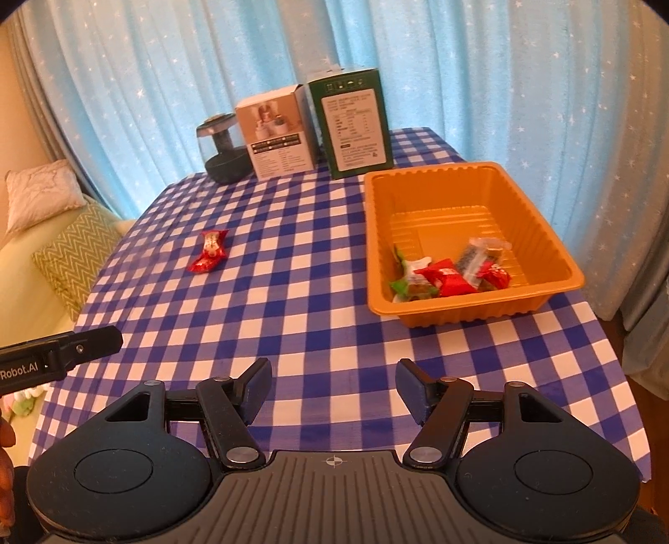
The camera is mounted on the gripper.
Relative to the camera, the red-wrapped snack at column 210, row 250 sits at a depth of 472 mm.
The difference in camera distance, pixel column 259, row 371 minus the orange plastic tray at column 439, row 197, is -333 mm.
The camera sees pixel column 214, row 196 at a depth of 678 mm.
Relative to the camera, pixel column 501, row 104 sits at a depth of 653 mm.
